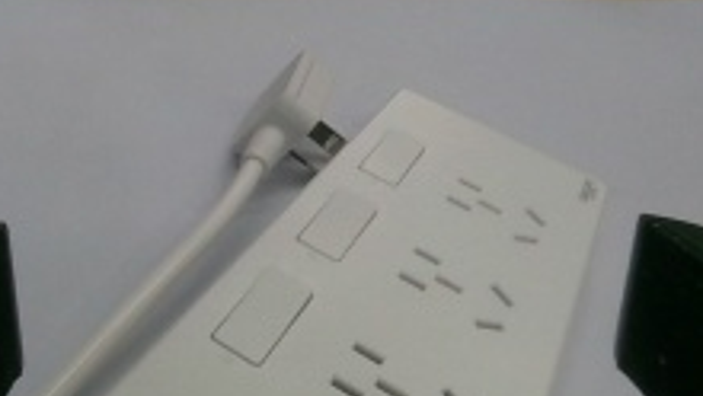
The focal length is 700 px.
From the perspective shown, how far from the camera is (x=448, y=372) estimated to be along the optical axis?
17.7cm

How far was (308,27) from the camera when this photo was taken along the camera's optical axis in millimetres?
352

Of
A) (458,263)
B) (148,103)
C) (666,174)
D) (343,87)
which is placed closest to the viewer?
(458,263)

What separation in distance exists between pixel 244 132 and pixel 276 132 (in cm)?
1.3

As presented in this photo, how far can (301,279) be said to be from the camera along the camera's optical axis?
0.607 feet

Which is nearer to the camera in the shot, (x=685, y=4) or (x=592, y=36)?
(x=592, y=36)

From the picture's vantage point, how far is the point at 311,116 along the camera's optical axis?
0.237 m

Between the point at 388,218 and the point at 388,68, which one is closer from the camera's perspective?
the point at 388,218

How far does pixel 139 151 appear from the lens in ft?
0.793

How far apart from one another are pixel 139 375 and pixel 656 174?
0.879 ft

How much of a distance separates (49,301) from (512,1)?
1.182 feet

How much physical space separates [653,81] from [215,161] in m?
0.278

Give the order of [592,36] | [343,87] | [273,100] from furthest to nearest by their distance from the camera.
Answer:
[592,36] > [343,87] > [273,100]

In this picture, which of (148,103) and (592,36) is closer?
(148,103)

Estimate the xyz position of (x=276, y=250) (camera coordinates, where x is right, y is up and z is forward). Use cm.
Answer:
(-2.1, -1.5, 19.0)

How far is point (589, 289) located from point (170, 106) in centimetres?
16.9

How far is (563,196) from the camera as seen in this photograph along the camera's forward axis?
25.4cm

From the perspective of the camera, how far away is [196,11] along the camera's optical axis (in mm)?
333

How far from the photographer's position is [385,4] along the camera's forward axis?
398 millimetres

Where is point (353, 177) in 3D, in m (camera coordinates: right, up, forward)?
(0.000, 0.007, 0.226)

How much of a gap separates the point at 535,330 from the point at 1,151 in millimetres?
177

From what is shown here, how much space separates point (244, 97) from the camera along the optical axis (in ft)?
0.943

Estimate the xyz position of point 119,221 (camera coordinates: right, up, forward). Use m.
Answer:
(-0.074, -0.008, 0.213)
